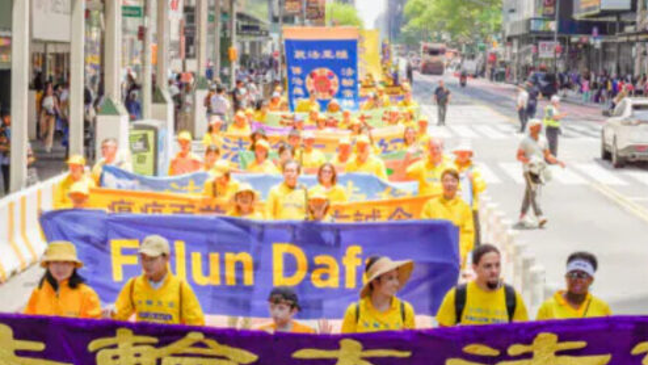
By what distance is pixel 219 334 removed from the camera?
7434 mm

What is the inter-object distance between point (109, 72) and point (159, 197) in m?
15.4

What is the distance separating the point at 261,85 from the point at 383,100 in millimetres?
29561

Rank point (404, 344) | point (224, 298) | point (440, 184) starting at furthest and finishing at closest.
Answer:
1. point (440, 184)
2. point (224, 298)
3. point (404, 344)

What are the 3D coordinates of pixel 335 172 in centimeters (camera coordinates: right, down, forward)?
(12, -11, 1466)

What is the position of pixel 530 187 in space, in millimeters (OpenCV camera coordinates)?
(3301, 74, 21516)

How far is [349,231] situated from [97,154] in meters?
16.1

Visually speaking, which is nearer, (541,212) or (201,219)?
(201,219)

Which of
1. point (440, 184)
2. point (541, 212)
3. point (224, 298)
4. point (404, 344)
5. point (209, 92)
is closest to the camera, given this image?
point (404, 344)

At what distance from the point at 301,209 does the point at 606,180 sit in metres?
17.6

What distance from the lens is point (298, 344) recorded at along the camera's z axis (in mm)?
7414

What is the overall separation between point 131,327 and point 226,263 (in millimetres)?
4883

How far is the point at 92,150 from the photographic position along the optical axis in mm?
30723

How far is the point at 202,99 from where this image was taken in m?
42.0

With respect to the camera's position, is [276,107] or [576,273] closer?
[576,273]

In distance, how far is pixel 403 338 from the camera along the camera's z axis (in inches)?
292

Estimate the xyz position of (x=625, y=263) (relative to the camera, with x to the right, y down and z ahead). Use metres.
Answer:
(4.08, 1.09, 18.22)

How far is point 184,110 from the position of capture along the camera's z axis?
4360cm

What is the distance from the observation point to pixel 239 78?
63.6 metres

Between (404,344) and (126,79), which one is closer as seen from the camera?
(404,344)

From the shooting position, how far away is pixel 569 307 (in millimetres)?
8165

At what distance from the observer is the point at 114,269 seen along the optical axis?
12500mm

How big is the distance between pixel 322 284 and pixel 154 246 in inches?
153
